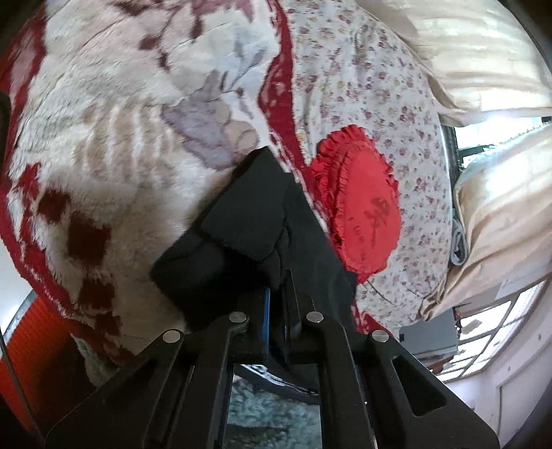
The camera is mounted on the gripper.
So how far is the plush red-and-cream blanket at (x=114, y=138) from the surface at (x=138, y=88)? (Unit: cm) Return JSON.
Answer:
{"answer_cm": 4.1}
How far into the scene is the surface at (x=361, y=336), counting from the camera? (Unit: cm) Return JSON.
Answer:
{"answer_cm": 7.1}
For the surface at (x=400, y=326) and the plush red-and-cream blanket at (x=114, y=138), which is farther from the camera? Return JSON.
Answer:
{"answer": "surface at (x=400, y=326)"}
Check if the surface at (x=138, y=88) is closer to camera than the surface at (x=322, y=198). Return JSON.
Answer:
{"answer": true}
